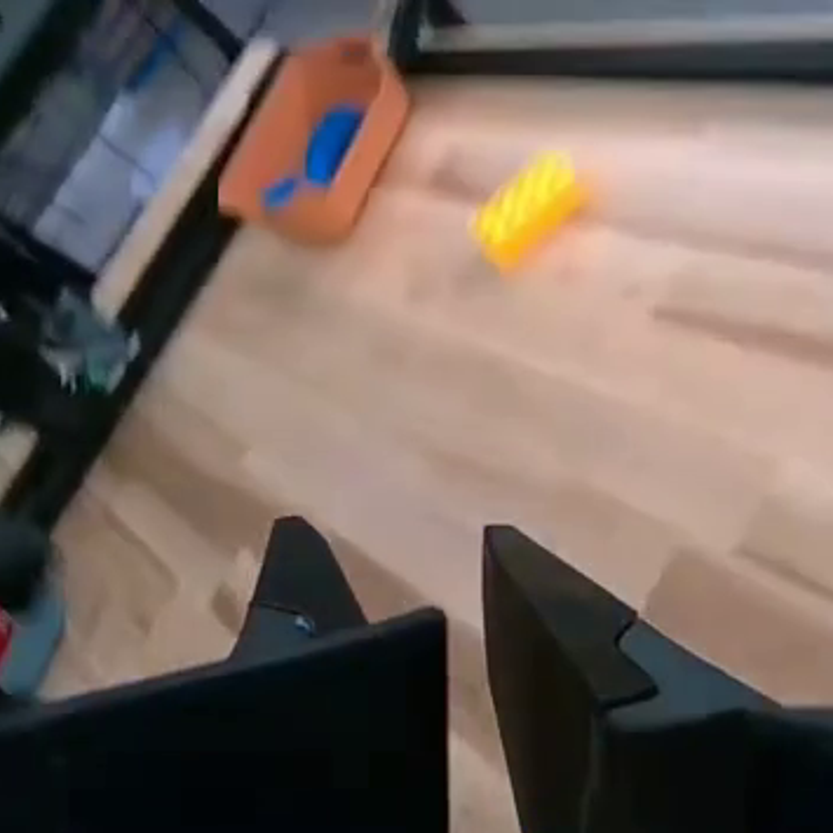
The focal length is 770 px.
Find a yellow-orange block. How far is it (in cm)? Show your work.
Pixel: (533, 202)
Edge pixels: (484, 247), (572, 169)
Size in the image = sqrt((572 - 484)^2 + (247 - 169)^2) = 118 px
Physical size ≈ 6.6 cm
Depth = focal length * physical size / size in the image = 770 * 6.6 / 118 = 43.1 cm
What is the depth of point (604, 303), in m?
0.404
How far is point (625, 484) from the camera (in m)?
0.356
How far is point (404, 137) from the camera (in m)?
0.571
